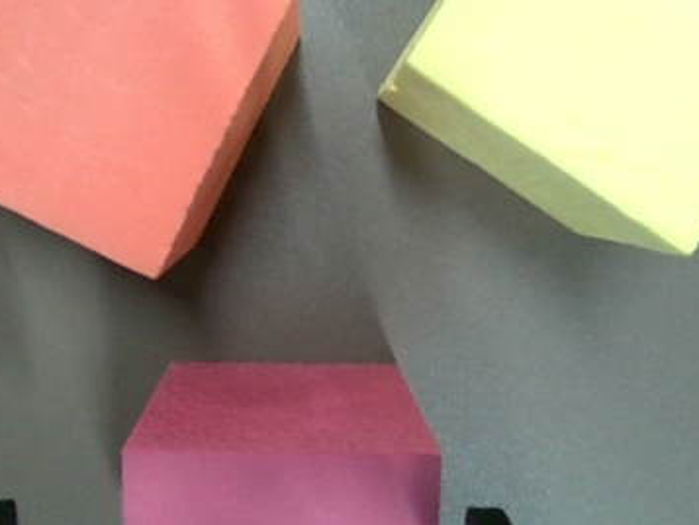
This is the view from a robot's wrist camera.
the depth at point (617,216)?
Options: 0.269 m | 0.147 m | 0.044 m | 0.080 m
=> 0.147 m
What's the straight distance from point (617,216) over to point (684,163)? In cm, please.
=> 1.5 cm.
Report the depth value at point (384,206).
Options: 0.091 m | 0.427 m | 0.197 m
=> 0.197 m
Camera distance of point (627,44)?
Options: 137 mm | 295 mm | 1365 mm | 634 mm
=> 137 mm
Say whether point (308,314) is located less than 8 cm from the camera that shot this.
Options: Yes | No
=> No
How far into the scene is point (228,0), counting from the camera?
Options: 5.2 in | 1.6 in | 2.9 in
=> 5.2 in
